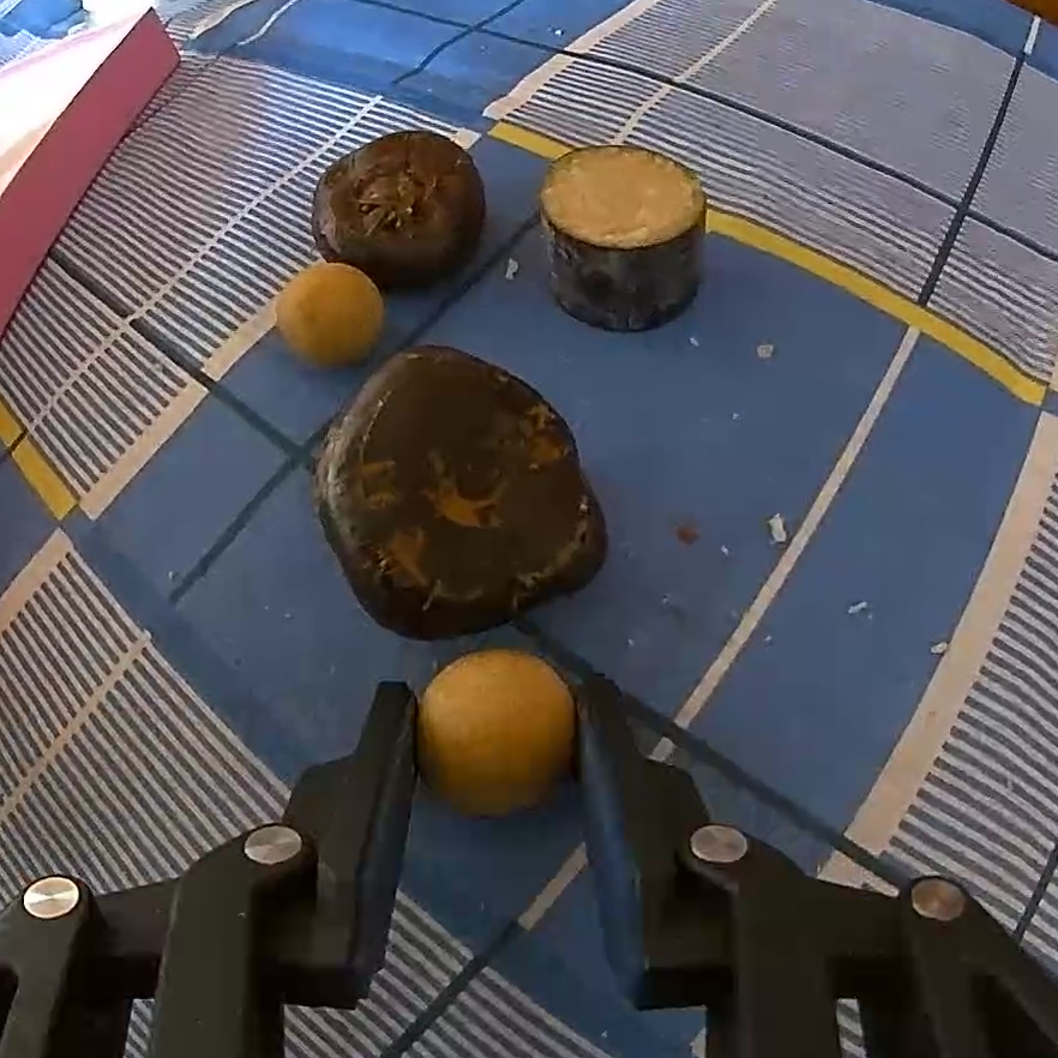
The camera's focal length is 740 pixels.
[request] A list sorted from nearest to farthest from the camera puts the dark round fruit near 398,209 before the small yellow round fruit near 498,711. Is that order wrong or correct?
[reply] Wrong
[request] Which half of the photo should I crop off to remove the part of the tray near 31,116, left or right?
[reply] Left
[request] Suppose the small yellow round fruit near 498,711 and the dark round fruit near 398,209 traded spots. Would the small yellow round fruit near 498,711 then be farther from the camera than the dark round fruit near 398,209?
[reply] Yes
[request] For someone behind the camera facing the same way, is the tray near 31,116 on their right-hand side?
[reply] No
